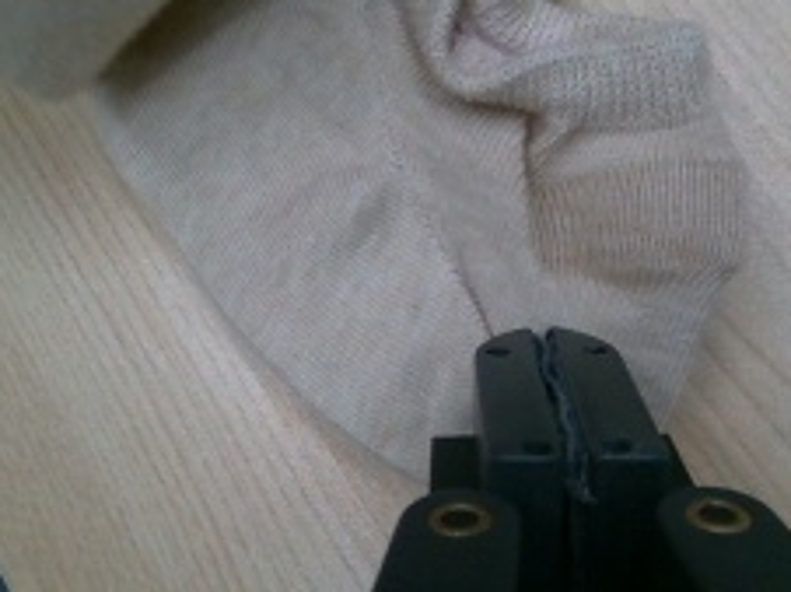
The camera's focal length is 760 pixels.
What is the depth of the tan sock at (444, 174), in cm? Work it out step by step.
Physical span ≈ 7.0 cm
Edges: (273, 363), (589, 16)
Span in the image = √((589 − 273)² + (363 − 16)²) = 469 px
Distance from the camera = focal length × physical span / span in the image = 760 × 7.0 / 469 = 11.3 cm
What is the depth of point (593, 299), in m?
0.10
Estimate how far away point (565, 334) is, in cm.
8.9
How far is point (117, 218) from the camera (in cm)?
12.9
